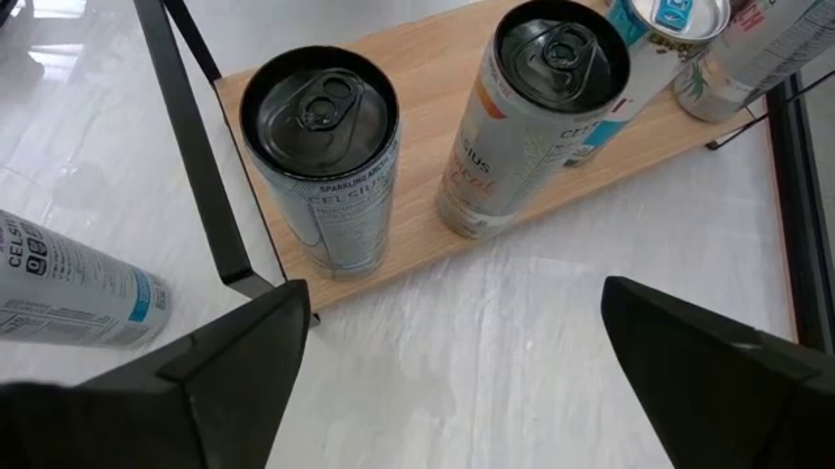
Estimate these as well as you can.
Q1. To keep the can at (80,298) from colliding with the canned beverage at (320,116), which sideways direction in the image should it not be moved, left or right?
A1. right

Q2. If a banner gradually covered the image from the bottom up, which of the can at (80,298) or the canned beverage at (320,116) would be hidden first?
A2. the can

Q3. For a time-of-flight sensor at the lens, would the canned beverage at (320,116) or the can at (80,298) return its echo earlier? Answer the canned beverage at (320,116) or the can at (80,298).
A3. the canned beverage

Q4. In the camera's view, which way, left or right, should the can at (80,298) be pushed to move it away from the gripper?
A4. left

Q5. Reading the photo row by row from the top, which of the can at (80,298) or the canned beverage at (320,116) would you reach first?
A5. the canned beverage

